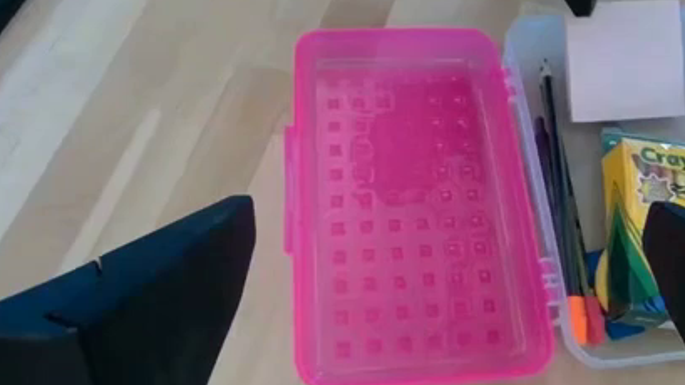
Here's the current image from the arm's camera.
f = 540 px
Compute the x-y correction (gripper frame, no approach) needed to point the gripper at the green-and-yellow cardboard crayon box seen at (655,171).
Right: 130 millimetres, then down: 66 millimetres
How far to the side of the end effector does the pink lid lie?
Left: 6 millimetres
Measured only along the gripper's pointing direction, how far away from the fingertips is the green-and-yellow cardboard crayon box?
179 millimetres
